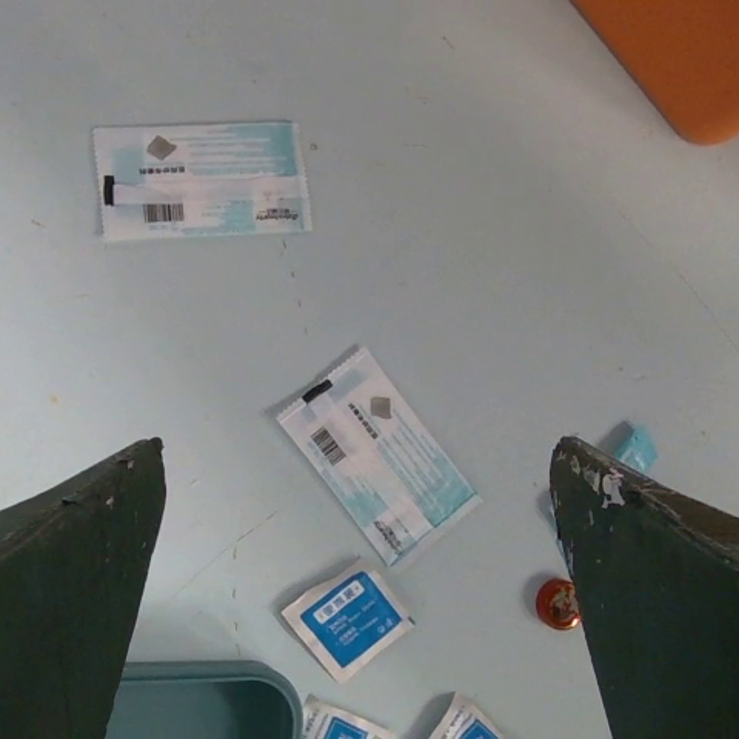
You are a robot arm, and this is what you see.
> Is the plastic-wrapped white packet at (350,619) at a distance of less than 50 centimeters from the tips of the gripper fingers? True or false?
True.
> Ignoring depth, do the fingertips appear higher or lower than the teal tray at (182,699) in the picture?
The fingertips are higher in the picture.
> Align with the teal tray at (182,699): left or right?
The answer is left.
